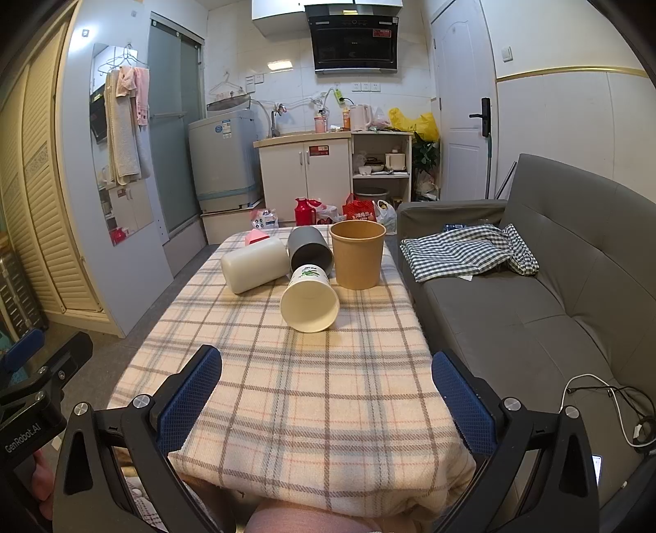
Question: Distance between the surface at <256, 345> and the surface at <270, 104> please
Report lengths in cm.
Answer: Roughly 233.5 cm.

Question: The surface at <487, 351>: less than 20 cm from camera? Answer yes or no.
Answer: No.

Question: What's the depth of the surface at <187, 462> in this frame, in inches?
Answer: Roughly 6.1 in.

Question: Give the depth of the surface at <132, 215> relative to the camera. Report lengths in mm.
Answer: Roughly 1104 mm.

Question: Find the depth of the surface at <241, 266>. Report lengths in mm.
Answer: Roughly 379 mm.

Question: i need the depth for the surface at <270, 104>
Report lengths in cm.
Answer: Roughly 188.3 cm.

